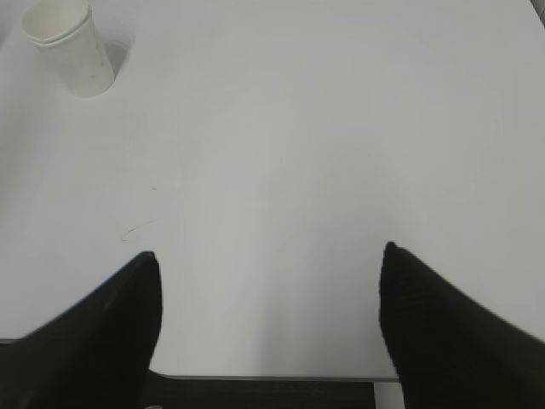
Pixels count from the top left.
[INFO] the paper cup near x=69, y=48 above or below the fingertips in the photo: above
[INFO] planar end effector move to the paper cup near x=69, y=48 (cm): 19.3 left, then 2.8 up
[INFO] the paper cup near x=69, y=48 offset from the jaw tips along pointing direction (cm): 34.5
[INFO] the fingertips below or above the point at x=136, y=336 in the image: above
